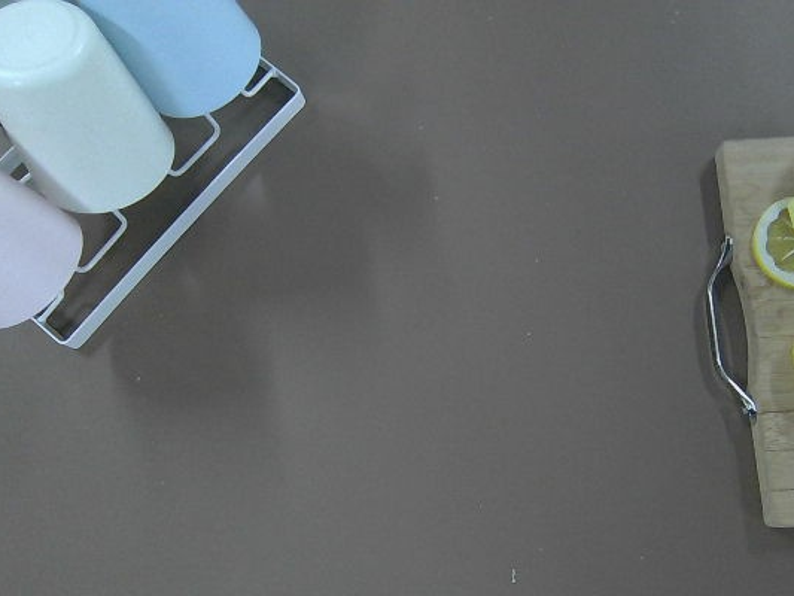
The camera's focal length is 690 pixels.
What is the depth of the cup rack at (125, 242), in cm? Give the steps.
True size ≈ 23.1 cm
Edge pixels: (37, 325), (275, 67)
Size in pixels = √((275 − 37)² + (325 − 67)²) = 351 px
Distance from the camera = focal length × true size ÷ size in pixels = 690 × 23.1 ÷ 351 = 45.4 cm
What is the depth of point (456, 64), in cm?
47.3
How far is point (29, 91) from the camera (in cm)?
31.2
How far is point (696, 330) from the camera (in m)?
0.43
